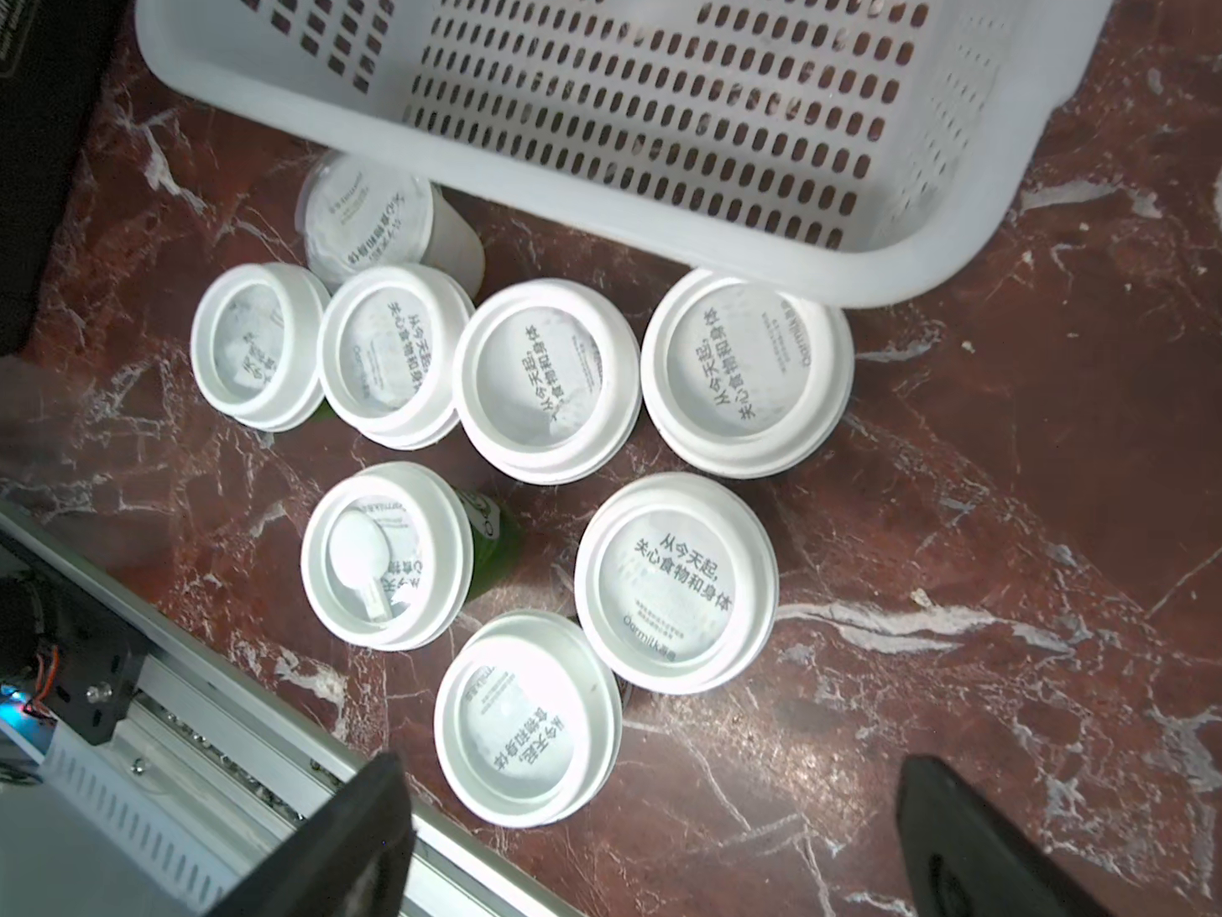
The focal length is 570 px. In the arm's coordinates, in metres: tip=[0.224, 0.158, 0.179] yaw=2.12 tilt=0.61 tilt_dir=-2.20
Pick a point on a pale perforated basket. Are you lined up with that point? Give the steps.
Pale perforated basket: at (790, 126)
Spot straight below the gripper: (727, 659)
Error right in the picture ≈ 0.022 m
Error up in the picture ≈ 0.208 m
Picture right, in the arm's axes = (cos(yaw), sin(yaw)) = (cos(2.12), sin(2.12)) = (-0.522, 0.853)
Picture up, in the arm's axes = (-sin(yaw), cos(yaw)) = (-0.853, -0.522)
Move = error right × picture right + error up × picture up = 0.022 × (-0.522, 0.853) + 0.208 × (-0.853, -0.522) = (-0.189, -0.090) m
Goal = tip + move = (0.224, 0.158) + (-0.189, -0.090) = (0.035, 0.068) m
Distance to move = √((-0.189)² + (-0.090)²) = 0.209 m
Lined up (within 0.02 m)? 0.209 ≥ 0.02, so no
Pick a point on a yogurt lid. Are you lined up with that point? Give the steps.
Yogurt lid: at (744, 350)
Spot straight below the gripper: (727, 659)
Error right in the picture ≈ 0.005 m
Error up in the picture ≈ 0.097 m
Picture right, in the arm's axes = (cos(yaw), sin(yaw)) = (cos(2.12), sin(2.12)) = (-0.522, 0.853)
Picture up, in the arm's axes = (-sin(yaw), cos(yaw)) = (-0.853, -0.522)
Move = error right × picture right + error up × picture up = 0.005 × (-0.522, 0.853) + 0.097 × (-0.853, -0.522) = (-0.085, -0.046) m
Goal = tip + move = (0.224, 0.158) + (-0.085, -0.046) = (0.139, 0.112) m
Distance to move = √((-0.085)² + (-0.046)²) = 0.097 m
Lined up (within 0.02 m)? 0.097 ≥ 0.02, so no
